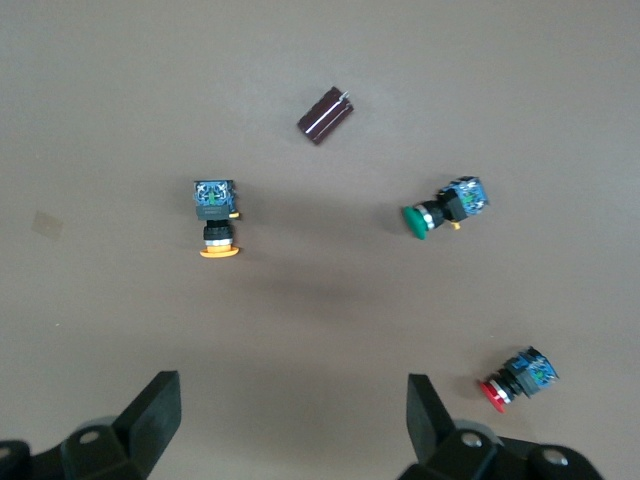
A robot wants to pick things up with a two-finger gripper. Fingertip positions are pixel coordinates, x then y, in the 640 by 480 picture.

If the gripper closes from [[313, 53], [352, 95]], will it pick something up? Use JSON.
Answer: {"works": false, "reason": "slips"}

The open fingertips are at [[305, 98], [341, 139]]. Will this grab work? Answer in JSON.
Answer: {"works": true}

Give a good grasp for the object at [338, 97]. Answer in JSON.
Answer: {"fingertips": [[308, 97], [343, 135]]}

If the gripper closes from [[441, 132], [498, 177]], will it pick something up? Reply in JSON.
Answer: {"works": false, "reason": "misses"}

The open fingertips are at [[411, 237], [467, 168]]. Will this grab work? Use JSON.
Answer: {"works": true}

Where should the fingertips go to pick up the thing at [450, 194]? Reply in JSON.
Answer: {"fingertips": [[431, 183], [455, 234]]}

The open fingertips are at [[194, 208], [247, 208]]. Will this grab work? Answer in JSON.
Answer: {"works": true}

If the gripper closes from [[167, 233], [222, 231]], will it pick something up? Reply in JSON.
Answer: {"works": false, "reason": "finger_hits_object"}

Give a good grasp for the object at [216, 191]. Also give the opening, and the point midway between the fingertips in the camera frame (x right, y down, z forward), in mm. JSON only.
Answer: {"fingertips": [[194, 218], [250, 214]], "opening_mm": 59, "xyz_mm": [-105, -27, 406]}

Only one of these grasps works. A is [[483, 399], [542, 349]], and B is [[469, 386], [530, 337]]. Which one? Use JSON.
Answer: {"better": "A", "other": "slips"}

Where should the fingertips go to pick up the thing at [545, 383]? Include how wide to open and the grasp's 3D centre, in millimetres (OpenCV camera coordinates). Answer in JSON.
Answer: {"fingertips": [[513, 405], [514, 340]], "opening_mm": 86, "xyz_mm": [224, 154, 449]}

